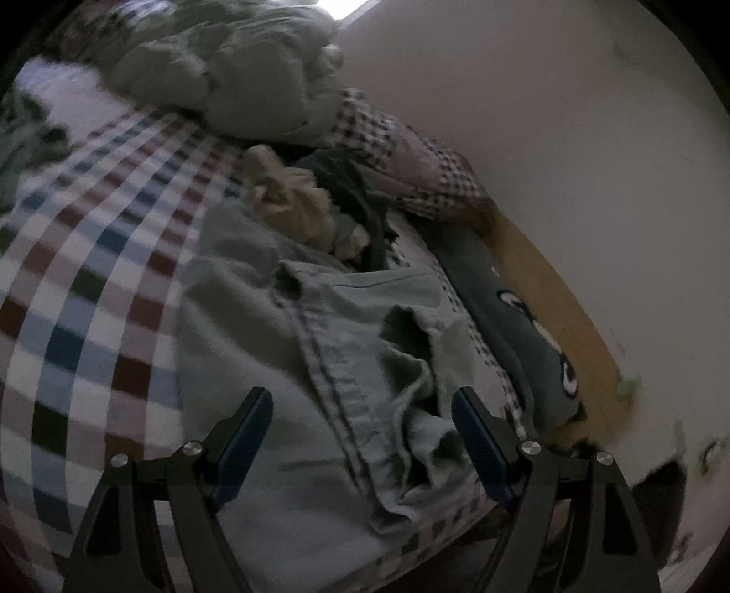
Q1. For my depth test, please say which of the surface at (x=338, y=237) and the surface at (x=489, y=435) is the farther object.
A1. the surface at (x=338, y=237)

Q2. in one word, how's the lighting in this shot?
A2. dim

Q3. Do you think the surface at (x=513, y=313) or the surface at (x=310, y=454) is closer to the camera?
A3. the surface at (x=310, y=454)

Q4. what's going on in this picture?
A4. a two-fingered gripper is held over a bed with checkered bedding, where a grey piece of fabric lies partly folded near some crumpled clothes and a puffy duvet.

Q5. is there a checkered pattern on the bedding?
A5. yes, the bedding has a checkered pattern.

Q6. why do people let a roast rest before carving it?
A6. resting helps the meat hold on to its juices when it's cut.

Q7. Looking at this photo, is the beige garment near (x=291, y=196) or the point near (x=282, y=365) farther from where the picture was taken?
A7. the beige garment

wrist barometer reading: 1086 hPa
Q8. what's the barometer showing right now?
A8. 1086 hPa

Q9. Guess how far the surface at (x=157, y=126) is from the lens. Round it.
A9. 0.27 m

